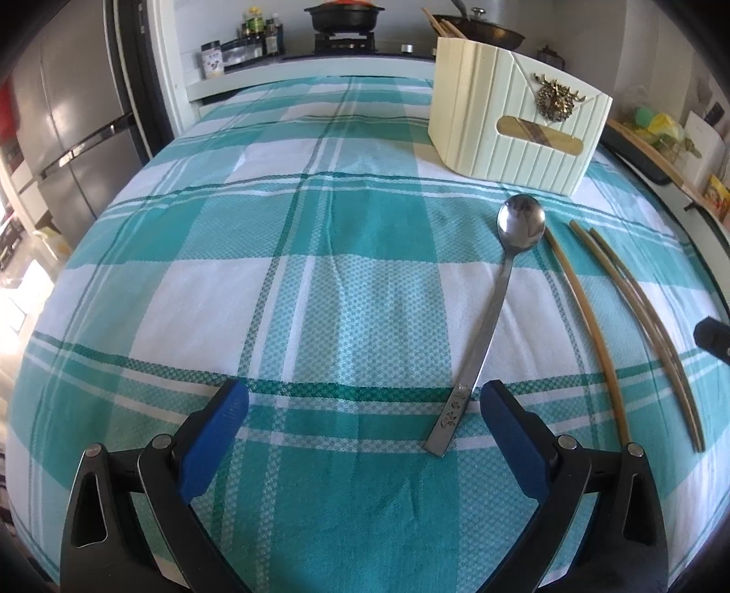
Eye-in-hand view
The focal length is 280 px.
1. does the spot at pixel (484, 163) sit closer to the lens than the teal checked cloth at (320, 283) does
no
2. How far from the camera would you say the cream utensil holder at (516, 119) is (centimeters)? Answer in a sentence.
The cream utensil holder at (516, 119) sits 16.9 cm from the camera.
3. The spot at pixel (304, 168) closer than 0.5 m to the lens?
yes
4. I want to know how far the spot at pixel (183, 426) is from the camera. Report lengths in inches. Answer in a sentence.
The spot at pixel (183, 426) is at a depth of 2.8 in.
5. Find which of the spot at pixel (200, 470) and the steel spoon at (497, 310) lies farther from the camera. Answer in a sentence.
Between the spot at pixel (200, 470) and the steel spoon at (497, 310), the one lying at greater depth is the steel spoon at (497, 310).
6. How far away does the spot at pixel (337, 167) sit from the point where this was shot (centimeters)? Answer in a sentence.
Looking through the camera, the spot at pixel (337, 167) is about 22.3 cm away.
